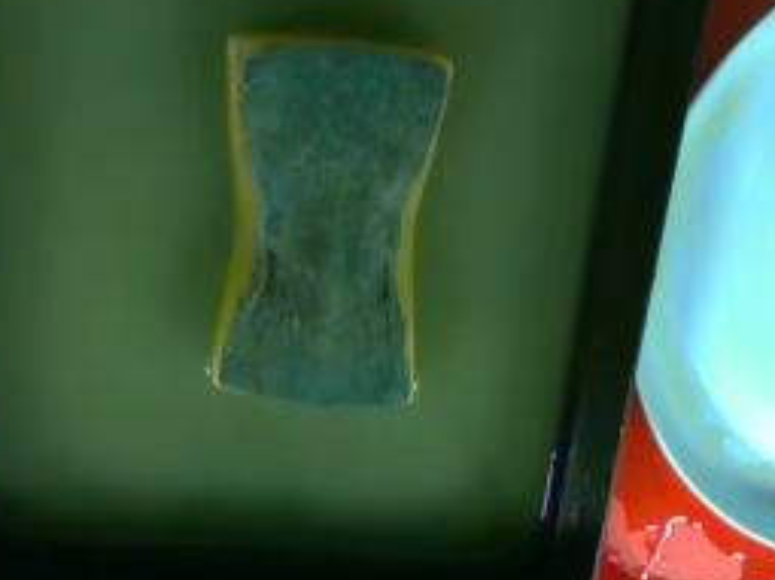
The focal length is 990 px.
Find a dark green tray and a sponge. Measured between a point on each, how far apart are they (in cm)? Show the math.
Dark green tray: pixel (326, 560), depth ~ 30.7 cm
Sponge: pixel (332, 101), depth ~ 24.1 cm
Difference in the image plane ~ 12.2 cm
Depth difference = 30.7 - 24.1 = 6.6 cm
Straight-line distance = sqrt(difference in the image plane**2 + depth difference**2) = sqrt(12.2**2 + 6.6**2) = 13.9 cm
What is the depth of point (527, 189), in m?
0.28
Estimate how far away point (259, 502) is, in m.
0.30
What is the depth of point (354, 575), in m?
0.31
